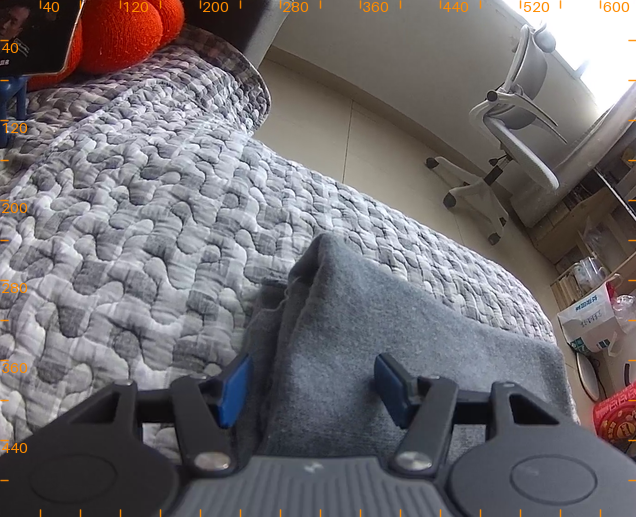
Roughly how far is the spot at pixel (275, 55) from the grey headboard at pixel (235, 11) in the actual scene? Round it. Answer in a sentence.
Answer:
The spot at pixel (275, 55) and the grey headboard at pixel (235, 11) sit about 157 cm from each other.
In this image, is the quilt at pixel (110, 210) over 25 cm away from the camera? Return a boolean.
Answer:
False
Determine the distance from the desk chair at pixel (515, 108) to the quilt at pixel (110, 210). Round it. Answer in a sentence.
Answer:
distance from the desk chair at pixel (515, 108) to the quilt at pixel (110, 210) is roughly 174 cm
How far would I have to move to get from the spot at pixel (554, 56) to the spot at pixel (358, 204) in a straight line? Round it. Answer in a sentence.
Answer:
The distance separating the spot at pixel (554, 56) and the spot at pixel (358, 204) is roughly 214 cm.
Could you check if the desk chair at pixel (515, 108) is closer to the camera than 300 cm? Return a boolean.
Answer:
True
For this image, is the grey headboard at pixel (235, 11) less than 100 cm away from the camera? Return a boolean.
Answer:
True
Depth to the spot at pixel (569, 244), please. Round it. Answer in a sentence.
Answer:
Relative to the camera, the spot at pixel (569, 244) sits at a depth of 189 cm.
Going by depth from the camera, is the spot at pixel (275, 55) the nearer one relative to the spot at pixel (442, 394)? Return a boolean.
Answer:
False
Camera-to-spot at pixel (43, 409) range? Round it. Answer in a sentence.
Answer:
In camera coordinates, the spot at pixel (43, 409) has a depth of 10 cm.
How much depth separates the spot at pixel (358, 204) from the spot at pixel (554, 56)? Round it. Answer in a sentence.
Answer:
The depth offset of the spot at pixel (554, 56) relative to the spot at pixel (358, 204) is 111 cm.
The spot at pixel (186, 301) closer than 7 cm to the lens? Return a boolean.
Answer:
False
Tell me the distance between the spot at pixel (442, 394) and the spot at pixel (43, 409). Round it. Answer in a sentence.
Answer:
Taking depth into account, the spot at pixel (442, 394) and the spot at pixel (43, 409) are 16 cm apart.
